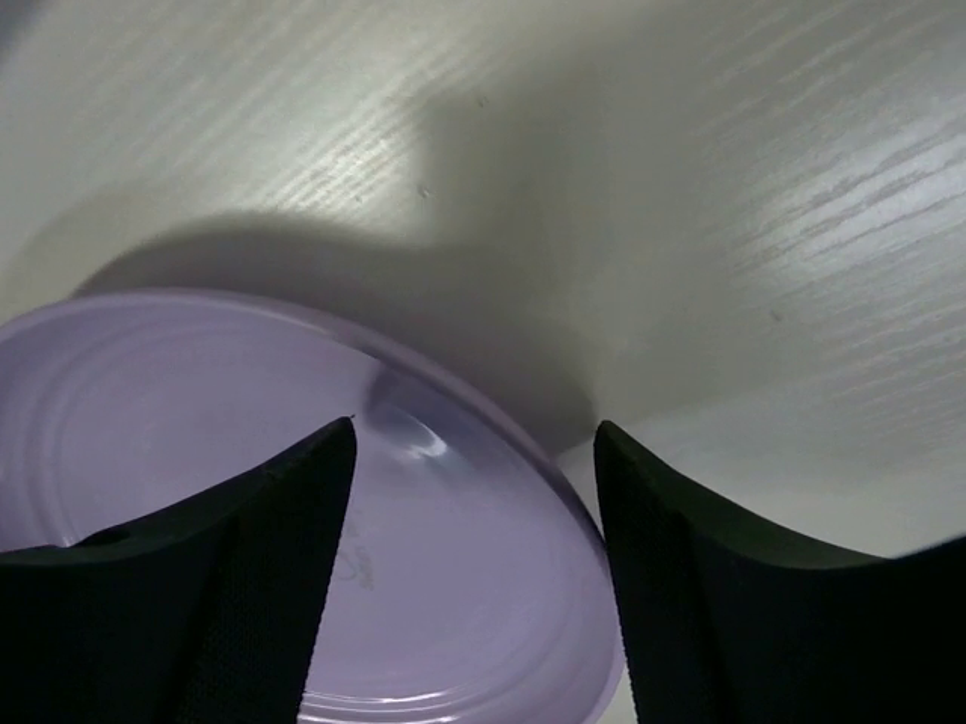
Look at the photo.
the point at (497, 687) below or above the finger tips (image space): below
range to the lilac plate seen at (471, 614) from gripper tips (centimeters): 7.8
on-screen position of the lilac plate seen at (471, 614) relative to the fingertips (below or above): below
